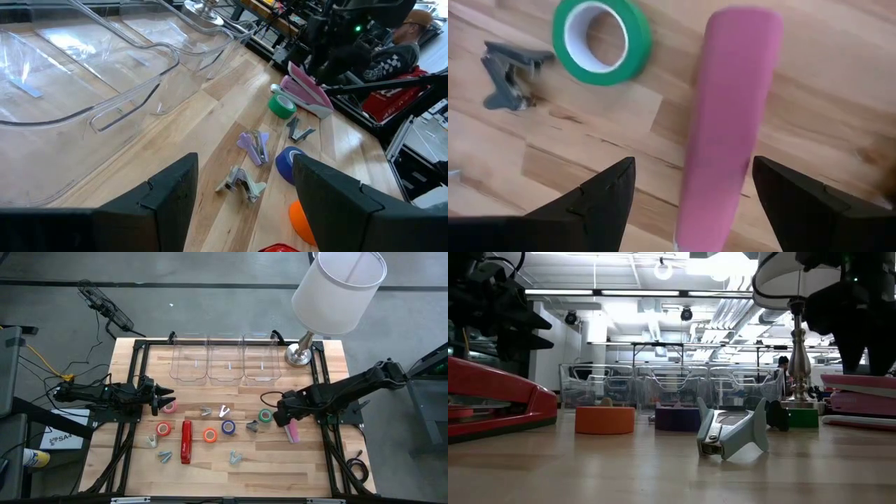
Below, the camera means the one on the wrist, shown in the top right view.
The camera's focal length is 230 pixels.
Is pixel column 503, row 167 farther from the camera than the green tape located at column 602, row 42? Yes.
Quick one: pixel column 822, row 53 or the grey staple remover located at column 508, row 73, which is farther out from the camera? The grey staple remover located at column 508, row 73.
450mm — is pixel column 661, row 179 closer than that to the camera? Yes.
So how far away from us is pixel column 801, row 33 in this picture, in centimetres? ~14.8cm.
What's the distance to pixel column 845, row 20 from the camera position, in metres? ~0.142m.
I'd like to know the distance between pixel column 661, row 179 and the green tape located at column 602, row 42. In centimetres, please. ~12.2cm.
